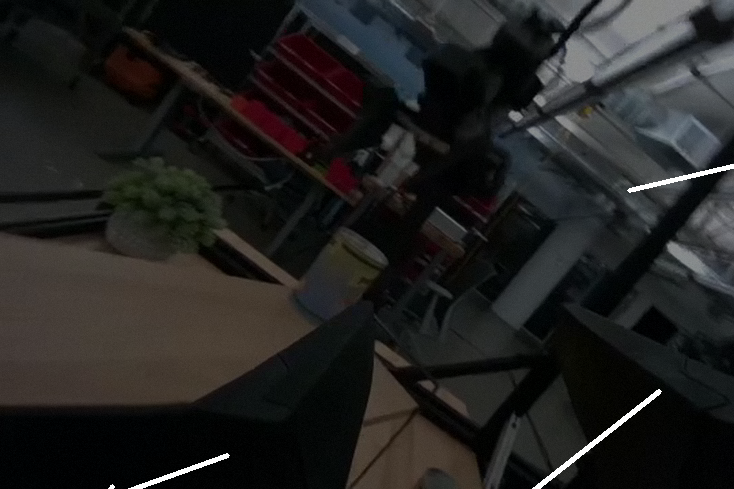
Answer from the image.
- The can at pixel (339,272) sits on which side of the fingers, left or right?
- Looks like left.
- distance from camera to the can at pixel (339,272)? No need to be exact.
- Approximately 47 cm.
